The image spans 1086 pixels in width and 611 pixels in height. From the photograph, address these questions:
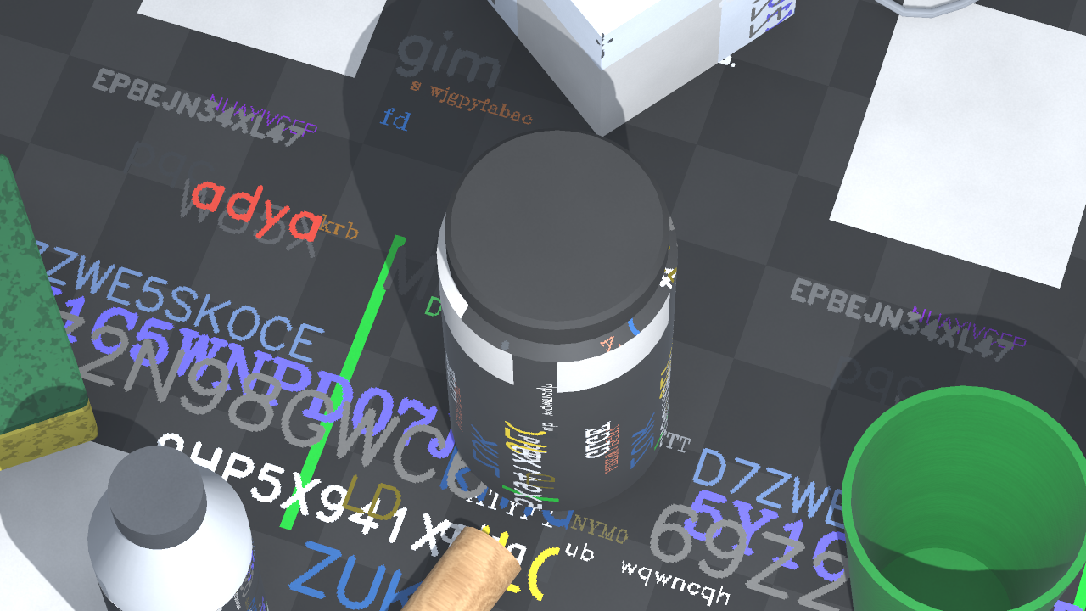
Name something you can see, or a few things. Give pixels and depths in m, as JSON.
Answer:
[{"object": "jar", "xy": [557, 317], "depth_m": 1.106}]

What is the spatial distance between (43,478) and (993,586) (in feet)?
1.098

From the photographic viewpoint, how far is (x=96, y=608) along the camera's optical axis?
1.230m

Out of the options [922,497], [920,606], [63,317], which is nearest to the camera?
[920,606]

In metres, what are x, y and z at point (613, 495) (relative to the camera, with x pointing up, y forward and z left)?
(-0.066, 1.237, -0.025)

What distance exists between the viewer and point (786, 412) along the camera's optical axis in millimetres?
1259

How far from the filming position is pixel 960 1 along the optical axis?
1.325 metres

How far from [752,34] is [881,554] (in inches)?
8.42

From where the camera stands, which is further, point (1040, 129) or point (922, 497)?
point (1040, 129)

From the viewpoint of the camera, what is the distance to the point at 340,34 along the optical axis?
52.16 inches

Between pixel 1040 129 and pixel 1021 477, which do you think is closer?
pixel 1021 477

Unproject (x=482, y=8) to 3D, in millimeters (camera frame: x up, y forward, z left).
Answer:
(111, 1329, 23)

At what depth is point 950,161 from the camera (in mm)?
1300

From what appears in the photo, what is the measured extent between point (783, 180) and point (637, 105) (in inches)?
2.37

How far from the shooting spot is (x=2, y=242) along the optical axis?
4.100 feet

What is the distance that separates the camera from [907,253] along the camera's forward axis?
1.285 meters

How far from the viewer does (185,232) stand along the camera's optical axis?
129.1cm

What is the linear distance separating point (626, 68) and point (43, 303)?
0.732 feet
